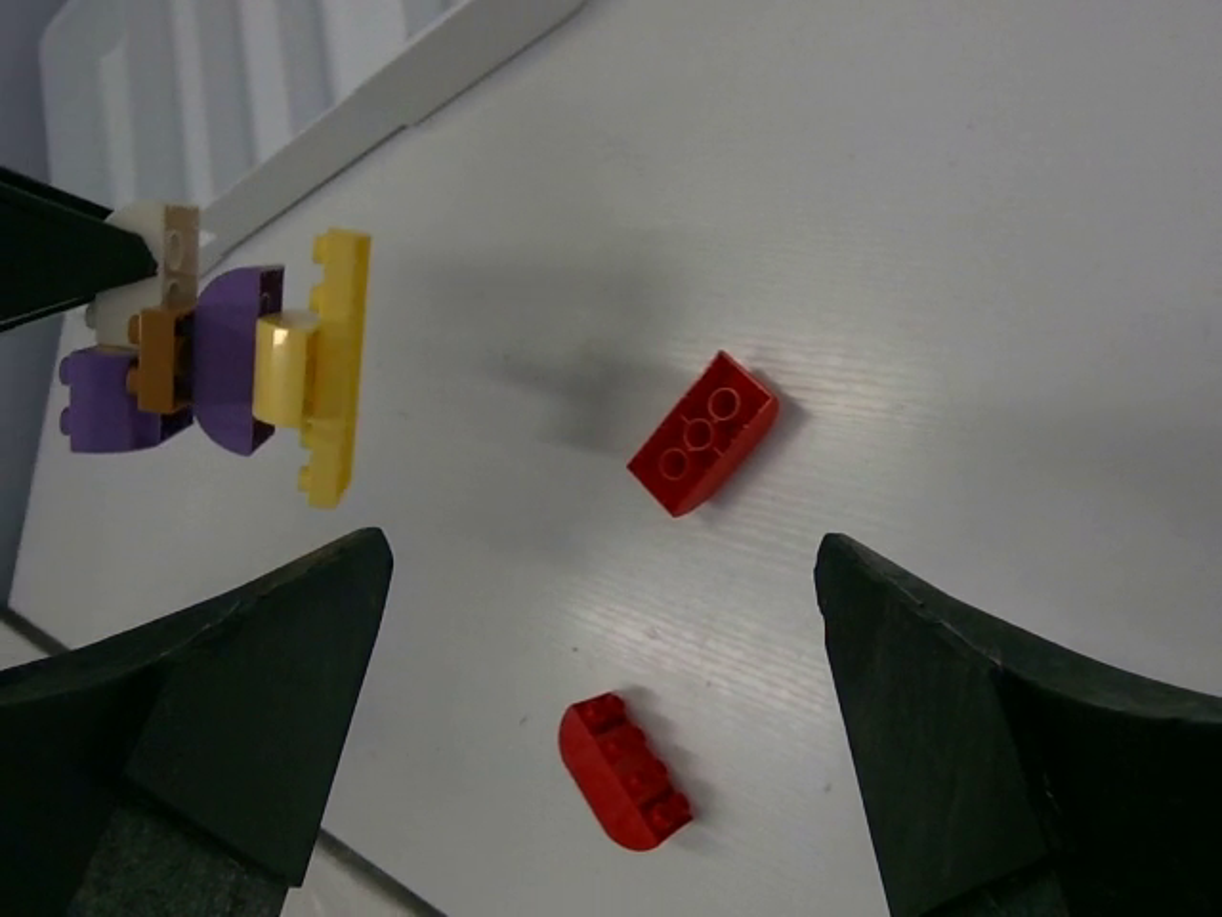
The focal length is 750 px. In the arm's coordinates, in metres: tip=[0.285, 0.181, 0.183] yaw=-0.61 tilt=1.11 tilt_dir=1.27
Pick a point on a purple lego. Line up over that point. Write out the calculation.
Purple lego: pixel (243, 295)
Going straight down, the gripper lands at: (843, 558)
Offset right in the picture ≈ -0.143 m
Offset up in the picture ≈ 0.082 m
Picture right, in the arm's axes = (cos(yaw), sin(yaw)) = (cos(-0.61), sin(-0.61)) = (0.820, -0.573)
Picture up, in the arm's axes = (-sin(yaw), cos(yaw)) = (0.573, 0.820)
Move = offset right × picture right + offset up × picture up = -0.143 × (0.820, -0.573) + 0.082 × (0.573, 0.820) = (-0.070, 0.149) m
New position = tip + move = (0.285, 0.181) + (-0.070, 0.149) = (0.215, 0.330) m
Length of the move = √((-0.070)² + 0.149²) = 0.165 m
Lined up to begin with (within 0.02 m)? 0.165 ≥ 0.02, so no
